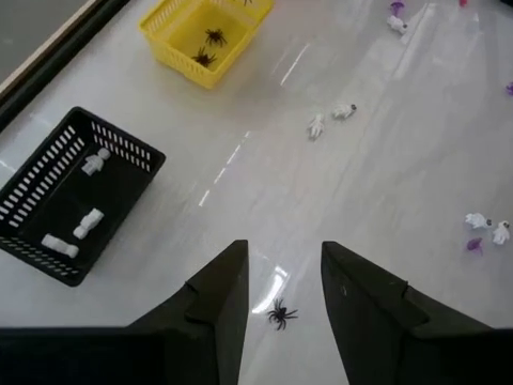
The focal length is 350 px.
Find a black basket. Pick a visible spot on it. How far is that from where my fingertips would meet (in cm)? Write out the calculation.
Where the fingertips would meet: pixel (287, 256), depth ≈ 11.0 cm
Black basket: pixel (71, 198), depth ≈ 37.8 cm
Ahead = object depth - fingertip depth = 37.8 - 11.0 = 26.8 cm
Right of the fingertips ≈ -21.3 cm
Down from the fingertips ≈ -1.6 cm
Total distance = sqrt(ahead^2 + right^2 + down^2) = sqrt(26.8^2 + (-21.3)^2 + (-1.6)^2) = 34.3 cm
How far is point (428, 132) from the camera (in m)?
0.50
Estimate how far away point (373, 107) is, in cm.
50.0
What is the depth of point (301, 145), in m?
0.46
